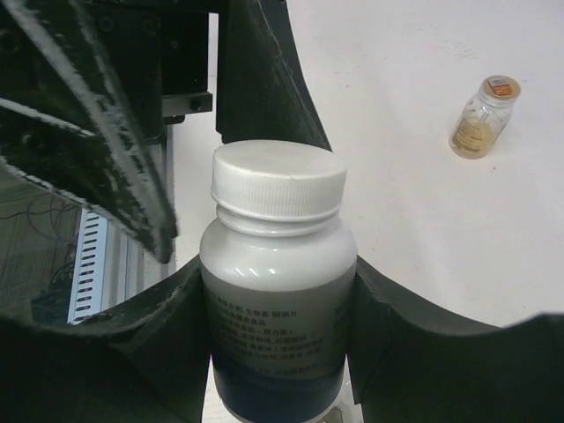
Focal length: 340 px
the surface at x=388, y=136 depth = 47.1 cm
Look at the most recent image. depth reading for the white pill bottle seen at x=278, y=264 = 9.1 cm
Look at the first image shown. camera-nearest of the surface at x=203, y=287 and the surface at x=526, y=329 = the surface at x=526, y=329
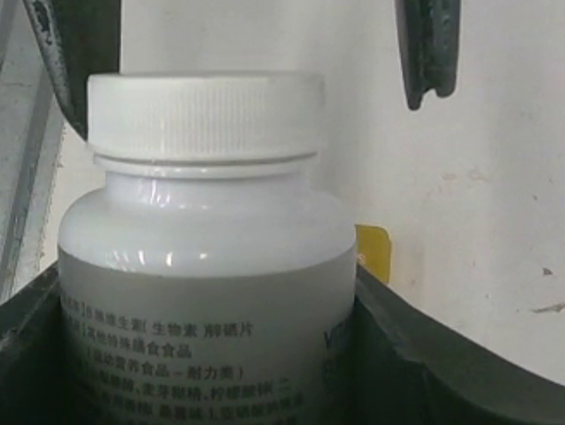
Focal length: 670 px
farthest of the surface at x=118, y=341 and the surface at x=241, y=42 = the surface at x=241, y=42
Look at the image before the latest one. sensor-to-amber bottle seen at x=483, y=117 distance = 39.4 cm
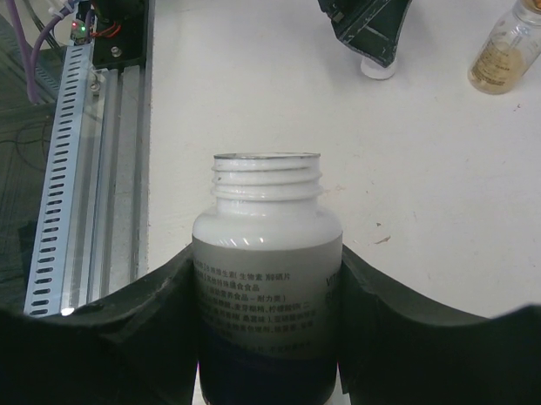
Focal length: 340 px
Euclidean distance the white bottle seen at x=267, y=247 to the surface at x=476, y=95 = 38.6 cm
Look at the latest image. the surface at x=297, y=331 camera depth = 9.9 cm
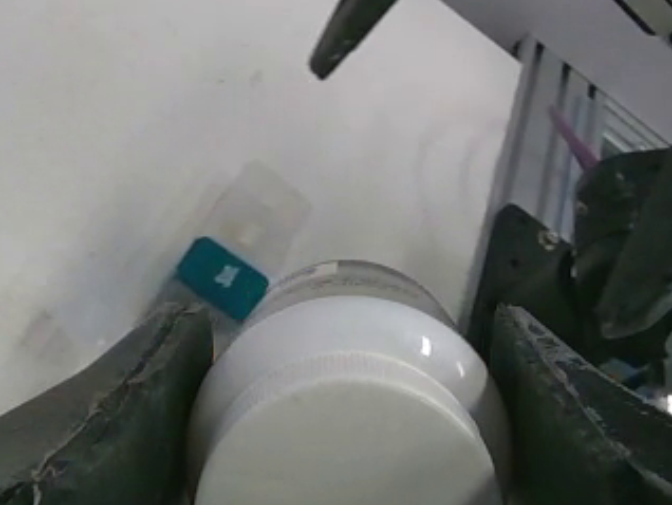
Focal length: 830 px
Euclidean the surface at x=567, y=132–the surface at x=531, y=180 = 8.8 cm
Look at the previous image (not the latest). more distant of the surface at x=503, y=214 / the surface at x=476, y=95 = the surface at x=476, y=95
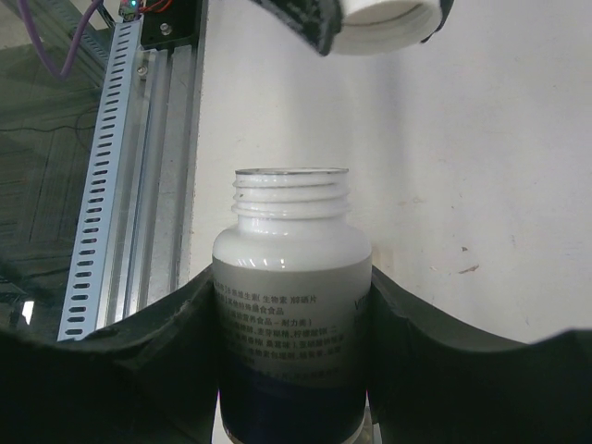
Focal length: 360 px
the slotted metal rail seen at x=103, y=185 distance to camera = 37.0 cm
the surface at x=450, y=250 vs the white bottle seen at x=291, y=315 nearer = the white bottle seen at x=291, y=315
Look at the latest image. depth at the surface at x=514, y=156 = 29.3 cm
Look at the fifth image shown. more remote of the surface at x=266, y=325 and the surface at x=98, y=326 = the surface at x=98, y=326
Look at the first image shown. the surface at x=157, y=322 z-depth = 7.4 cm
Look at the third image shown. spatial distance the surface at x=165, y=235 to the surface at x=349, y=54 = 30.4 cm
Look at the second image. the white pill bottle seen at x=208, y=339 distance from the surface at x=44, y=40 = 5.6 cm
